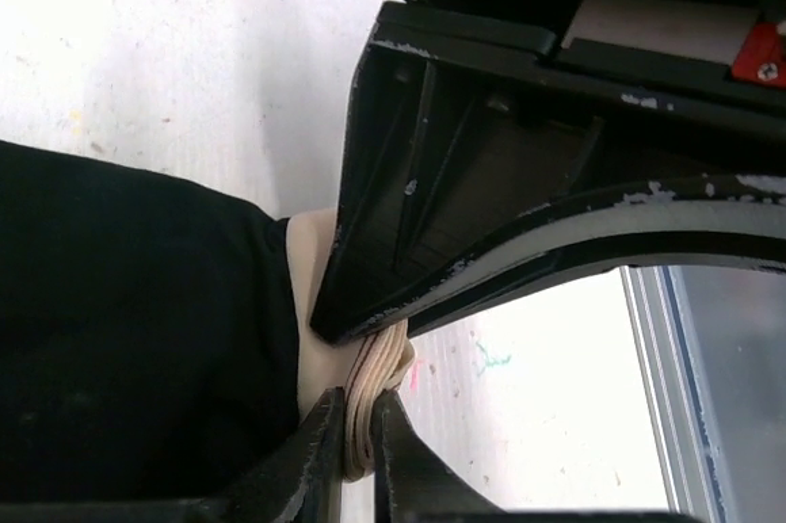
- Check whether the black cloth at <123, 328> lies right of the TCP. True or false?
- false
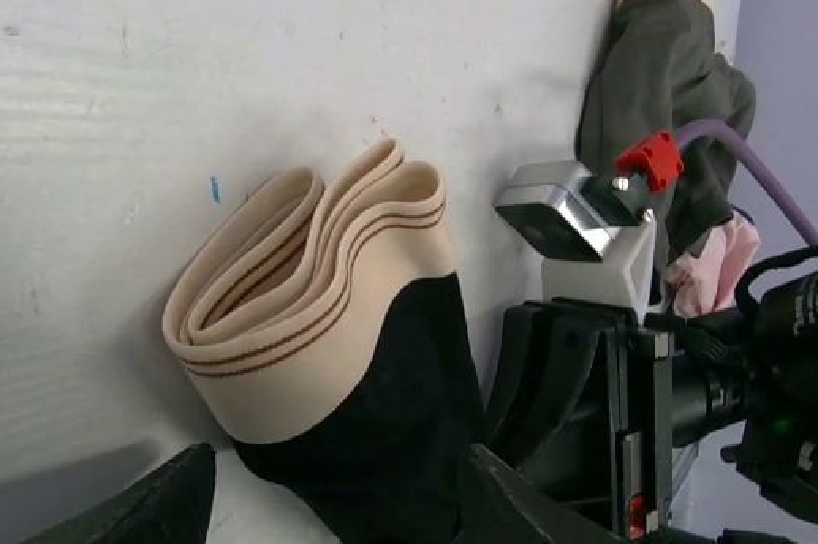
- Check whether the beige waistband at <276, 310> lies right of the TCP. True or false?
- false
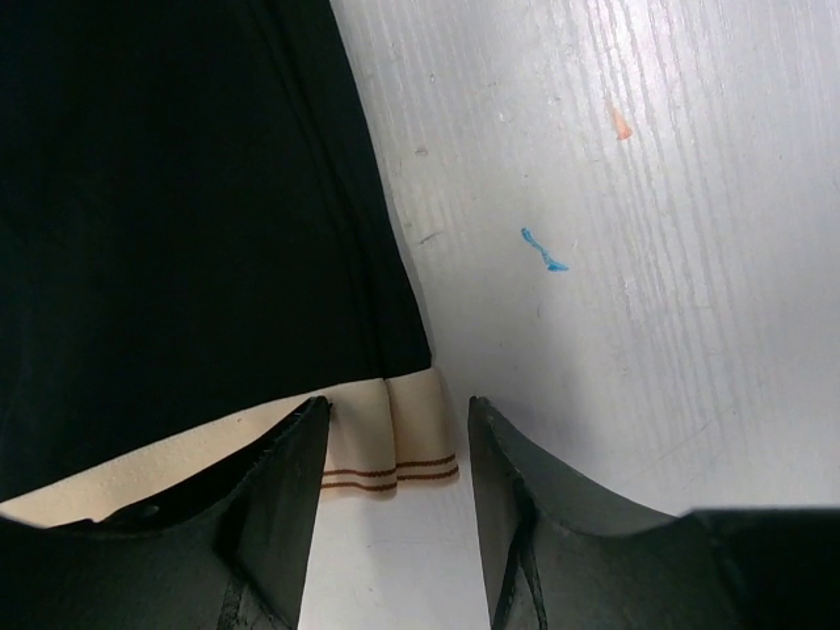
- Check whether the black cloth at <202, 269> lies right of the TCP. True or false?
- false
